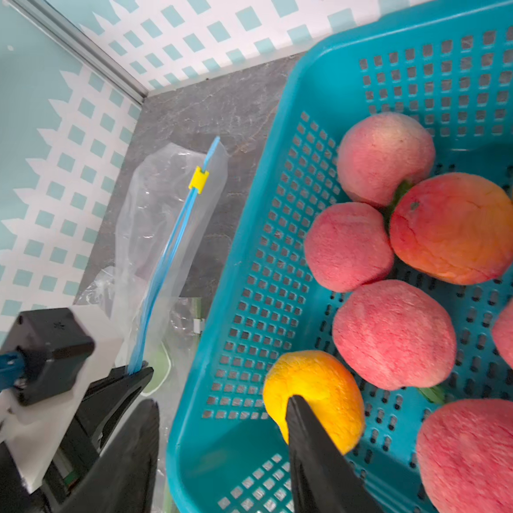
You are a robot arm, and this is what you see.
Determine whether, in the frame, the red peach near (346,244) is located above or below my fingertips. In the frame, the red peach near (346,244) is above the fingertips.
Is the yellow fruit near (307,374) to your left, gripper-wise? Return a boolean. false
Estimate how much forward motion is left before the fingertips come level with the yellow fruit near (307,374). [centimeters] 9.6cm forward.
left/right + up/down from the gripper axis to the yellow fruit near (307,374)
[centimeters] Move 6.3cm to the right and 8.3cm down.
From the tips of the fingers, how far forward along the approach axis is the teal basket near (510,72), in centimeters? It's 15.8cm.
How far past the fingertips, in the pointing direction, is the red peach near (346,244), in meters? The red peach near (346,244) is 0.141m ahead.
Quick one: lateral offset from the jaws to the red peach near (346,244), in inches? Close to 3.7in to the right.
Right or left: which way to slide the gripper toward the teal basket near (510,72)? I'm going with right.
